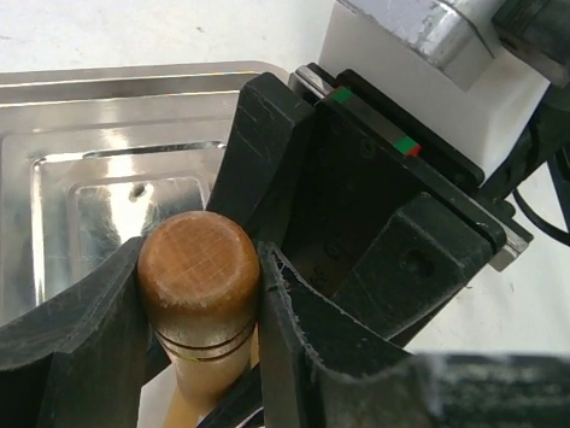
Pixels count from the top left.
distance camera to pixel <1, 44> (m) = 0.353
lens-to-pixel <507, 35> distance (m) = 0.094
farther one between pixel <218, 62> and pixel <250, 320> = pixel <218, 62>
distance pixel <250, 320> to pixel <77, 326> (m) = 0.046
line length pixel <428, 199> to pixel <507, 35> (m) = 0.047
dist pixel <1, 44> to pixel <218, 62> (m) = 0.160
camera range to pixel <11, 60> (m) = 0.349
